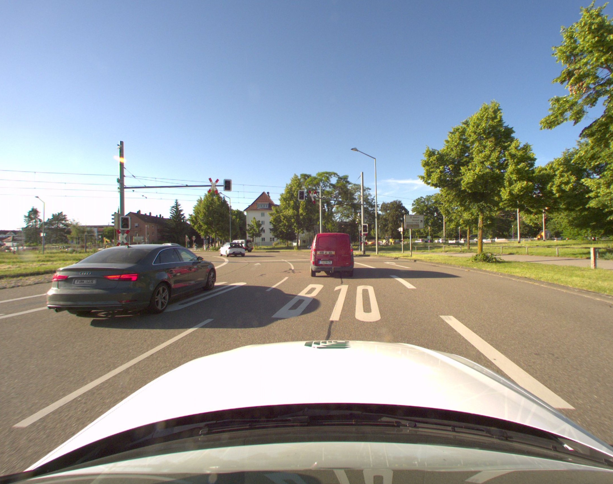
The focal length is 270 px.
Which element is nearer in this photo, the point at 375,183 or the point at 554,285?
the point at 554,285

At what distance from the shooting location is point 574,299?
6270 mm

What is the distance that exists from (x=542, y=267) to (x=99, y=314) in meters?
16.2

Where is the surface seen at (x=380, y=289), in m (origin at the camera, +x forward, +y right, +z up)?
(8.16, 2.24, -1.40)

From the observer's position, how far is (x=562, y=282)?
7.93 metres

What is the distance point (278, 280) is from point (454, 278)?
649 centimetres

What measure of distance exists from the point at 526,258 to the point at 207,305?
1914 cm

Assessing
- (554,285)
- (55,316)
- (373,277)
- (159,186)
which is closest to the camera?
(55,316)

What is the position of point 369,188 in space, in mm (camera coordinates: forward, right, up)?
(56570, 13232, 11206)

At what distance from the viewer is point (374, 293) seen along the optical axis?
7.44 meters

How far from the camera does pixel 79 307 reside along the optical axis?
179 inches

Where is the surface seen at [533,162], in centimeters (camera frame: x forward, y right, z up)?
(1381, 1215, 423)

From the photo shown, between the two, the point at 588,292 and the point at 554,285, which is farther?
the point at 554,285

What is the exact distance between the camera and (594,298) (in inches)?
254

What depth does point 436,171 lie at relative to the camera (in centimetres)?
1579

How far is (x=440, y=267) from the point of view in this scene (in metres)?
13.9

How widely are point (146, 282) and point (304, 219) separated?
113ft

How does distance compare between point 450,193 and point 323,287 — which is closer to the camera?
point 323,287

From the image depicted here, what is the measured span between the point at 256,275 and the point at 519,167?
13.7 meters

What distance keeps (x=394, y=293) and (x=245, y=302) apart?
3975 millimetres

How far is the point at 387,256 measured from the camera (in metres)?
22.9

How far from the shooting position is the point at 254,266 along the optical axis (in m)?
15.8

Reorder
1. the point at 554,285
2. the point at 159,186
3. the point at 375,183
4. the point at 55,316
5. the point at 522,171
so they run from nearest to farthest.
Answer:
the point at 55,316
the point at 554,285
the point at 522,171
the point at 159,186
the point at 375,183
